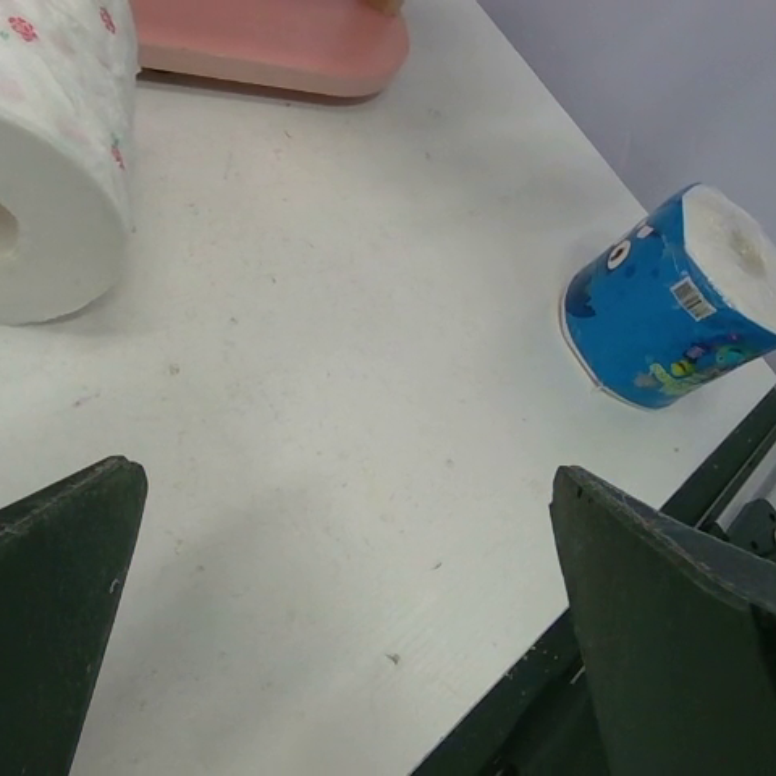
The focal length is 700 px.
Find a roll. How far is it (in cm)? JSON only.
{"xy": [683, 303], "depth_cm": 39.3}
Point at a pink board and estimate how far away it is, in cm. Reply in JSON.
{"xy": [322, 47], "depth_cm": 43.8}
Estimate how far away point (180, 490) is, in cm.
28.3
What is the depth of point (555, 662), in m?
0.337
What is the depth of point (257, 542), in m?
0.288
